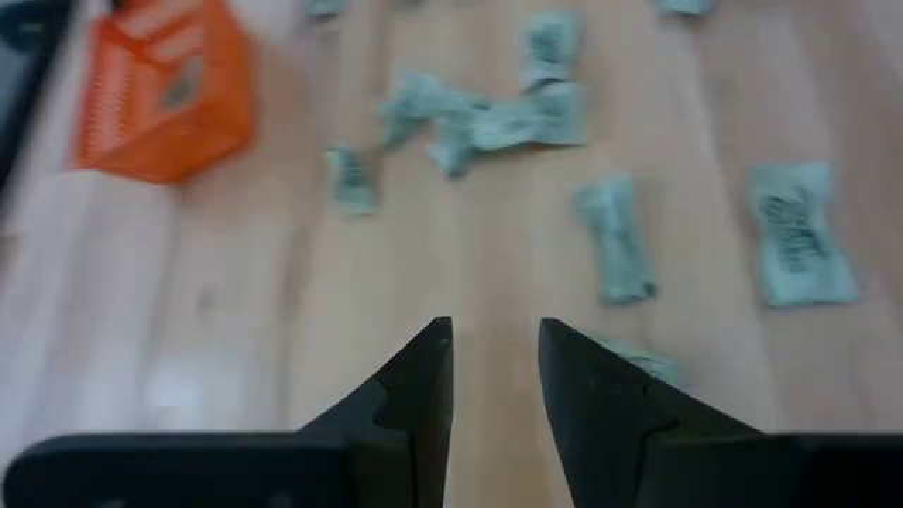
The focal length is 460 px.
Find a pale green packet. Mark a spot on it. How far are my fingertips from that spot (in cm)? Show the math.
Where the fingertips would meet: at (498, 338), depth ≈ 11.0 cm
Pale green packet: at (804, 263), depth ≈ 17.9 cm
Ahead = object depth − fingertip depth = 17.9 − 11.0 = 6.9 cm
Right of the fingertips ≈ 12.8 cm
Down from the fingertips ≈ -1.7 cm
Distance = √(ahead² + right² + down²) = √(6.9² + 12.8² + (-1.7)²) = 14.6 cm
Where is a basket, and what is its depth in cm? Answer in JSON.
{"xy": [148, 91], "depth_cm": 37.4}
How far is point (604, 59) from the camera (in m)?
0.248
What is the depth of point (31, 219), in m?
0.398
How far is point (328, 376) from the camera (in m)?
0.245
